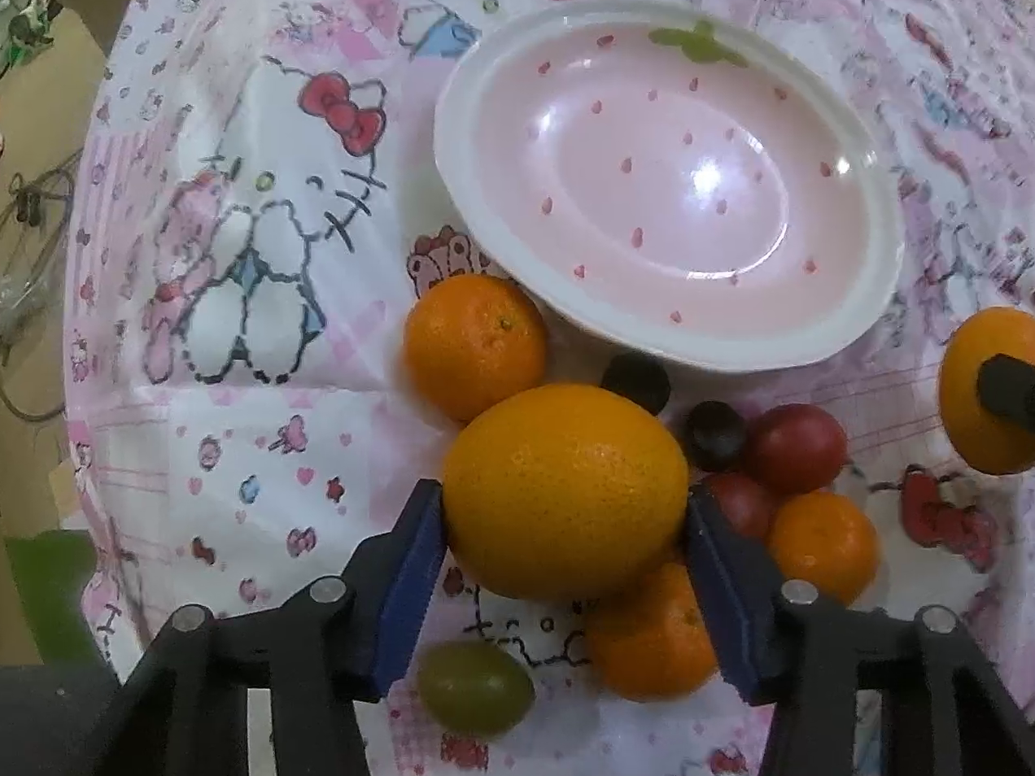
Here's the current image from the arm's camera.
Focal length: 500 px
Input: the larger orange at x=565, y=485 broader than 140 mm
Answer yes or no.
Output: no
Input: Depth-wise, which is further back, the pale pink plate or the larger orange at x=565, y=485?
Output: pale pink plate
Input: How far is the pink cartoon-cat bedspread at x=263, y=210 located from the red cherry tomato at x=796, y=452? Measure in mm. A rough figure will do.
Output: 197
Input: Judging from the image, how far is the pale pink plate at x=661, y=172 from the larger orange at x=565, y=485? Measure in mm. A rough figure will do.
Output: 151
